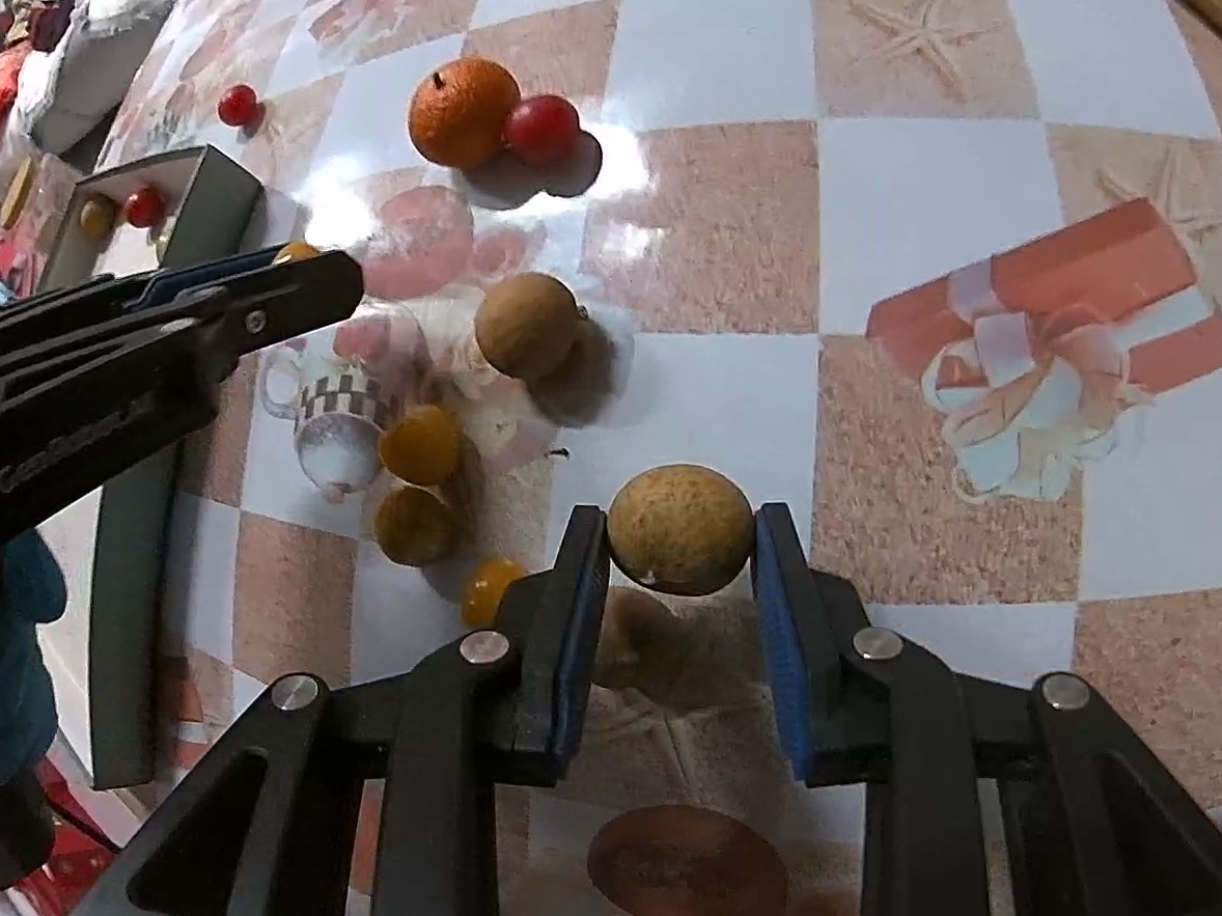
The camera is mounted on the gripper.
For a two-finger grasp, how wide is the tan fruit located at (683, 530)?

0.026 metres

ok so the tan fruit located at (683, 530) and the red tomato located at (545, 123), which one is further away from the camera in this shot

The red tomato

